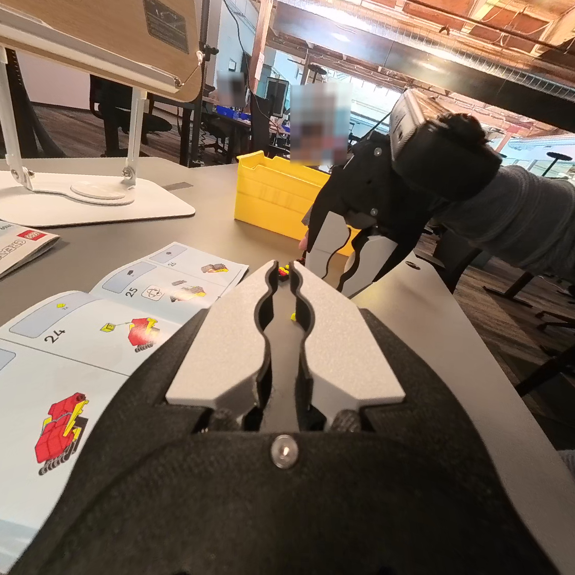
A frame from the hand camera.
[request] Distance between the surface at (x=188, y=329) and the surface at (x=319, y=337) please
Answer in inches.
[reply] Around 1.8 inches.
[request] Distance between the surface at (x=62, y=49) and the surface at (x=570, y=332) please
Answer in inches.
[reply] Around 157.5 inches.
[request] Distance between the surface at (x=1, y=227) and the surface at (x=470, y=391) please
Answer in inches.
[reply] Around 19.0 inches.
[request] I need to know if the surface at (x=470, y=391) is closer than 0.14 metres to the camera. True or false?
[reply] False.
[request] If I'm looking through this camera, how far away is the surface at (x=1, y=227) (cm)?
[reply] Around 21.9 centimetres.
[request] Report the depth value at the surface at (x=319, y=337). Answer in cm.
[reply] Around 8.3 centimetres.
